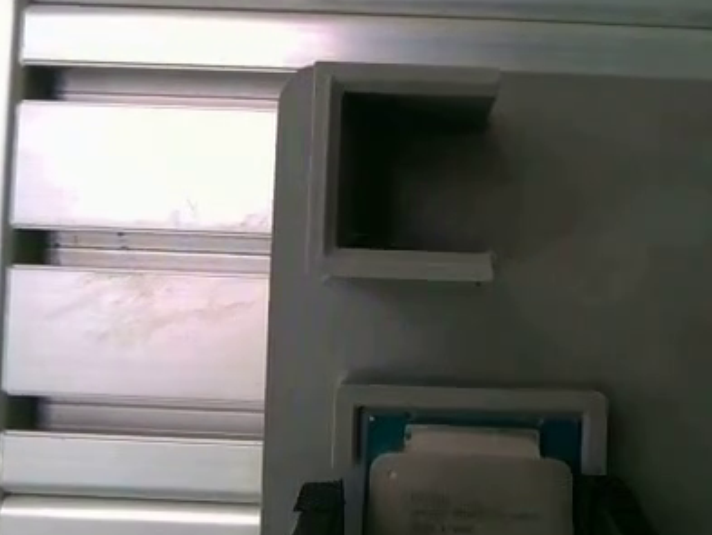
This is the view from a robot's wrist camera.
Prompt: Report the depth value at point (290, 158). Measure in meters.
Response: Point (290, 158) sits about 0.168 m away.

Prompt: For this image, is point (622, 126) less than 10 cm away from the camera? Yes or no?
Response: no

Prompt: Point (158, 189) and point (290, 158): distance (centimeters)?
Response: roughly 3.4 cm

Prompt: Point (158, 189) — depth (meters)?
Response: 0.177 m from the camera.

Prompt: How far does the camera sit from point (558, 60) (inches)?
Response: The camera is 6.6 in from point (558, 60).

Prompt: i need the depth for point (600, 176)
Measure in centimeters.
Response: Looks like 16.1 cm.

